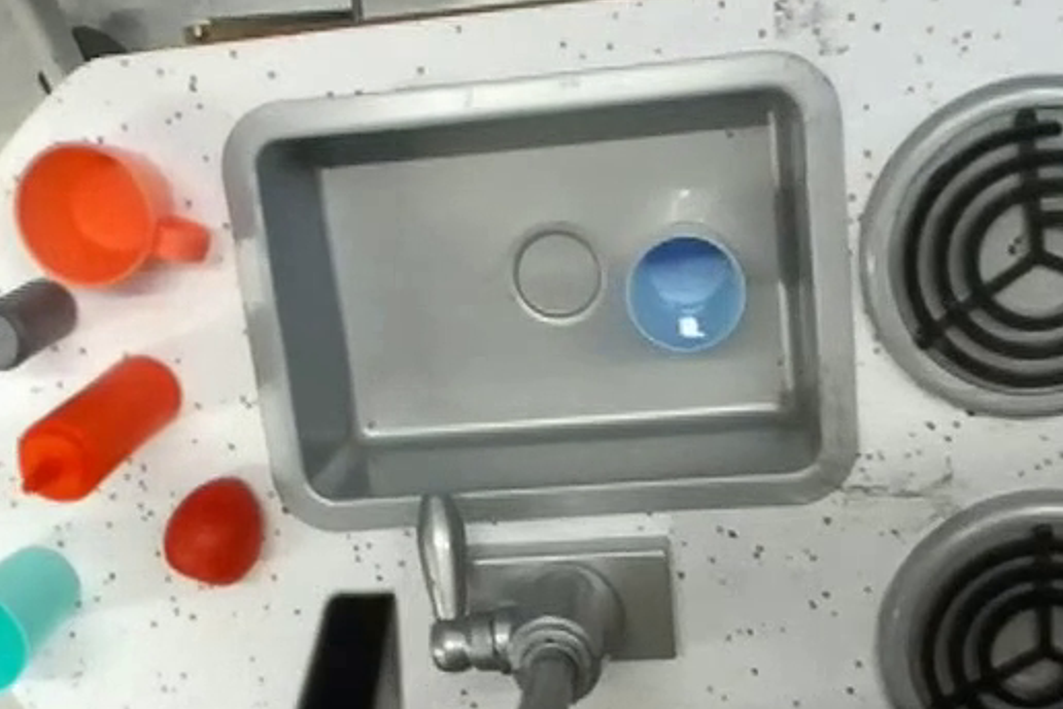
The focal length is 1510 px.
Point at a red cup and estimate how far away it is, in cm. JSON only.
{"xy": [87, 217], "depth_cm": 60.2}
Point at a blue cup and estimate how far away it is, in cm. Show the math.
Location: (684, 289)
Edge pixels: (627, 293), (744, 293)
Apparent size = 744 - 627 = 117 px
Actual size: about 4.7 cm
Distance from the camera = focal length * actual size / apparent size = 1510 * 4.7 / 117 = 60.7 cm
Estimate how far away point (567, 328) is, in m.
0.667
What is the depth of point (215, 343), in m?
0.653
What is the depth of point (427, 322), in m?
0.675
